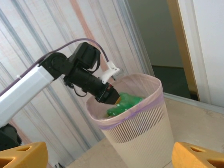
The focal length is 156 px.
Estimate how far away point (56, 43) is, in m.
0.715
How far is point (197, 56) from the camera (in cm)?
72.0
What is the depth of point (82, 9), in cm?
73.3
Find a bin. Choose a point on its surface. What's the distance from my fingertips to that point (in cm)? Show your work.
Where the fingertips would meet: at (109, 149), depth ≈ 9.4 cm
Bin: at (140, 137), depth ≈ 45.5 cm
Ahead = object depth − fingertip depth = 45.5 − 9.4 = 36.1 cm
Right of the fingertips ≈ 9.4 cm
Down from the fingertips ≈ 9.6 cm
Straight-line distance = √(ahead² + right² + down²) = √(36.1² + 9.4² + 9.6²) = 38.5 cm
